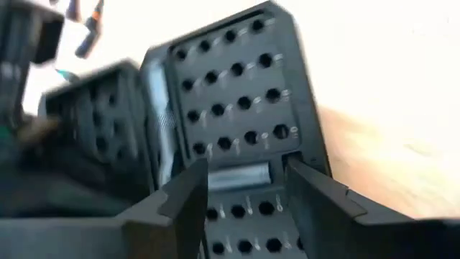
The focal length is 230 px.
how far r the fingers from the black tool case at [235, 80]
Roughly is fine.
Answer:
0.04 m
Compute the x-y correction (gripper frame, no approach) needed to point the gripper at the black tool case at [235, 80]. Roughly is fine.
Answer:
left: 0.01 m, up: 0.04 m
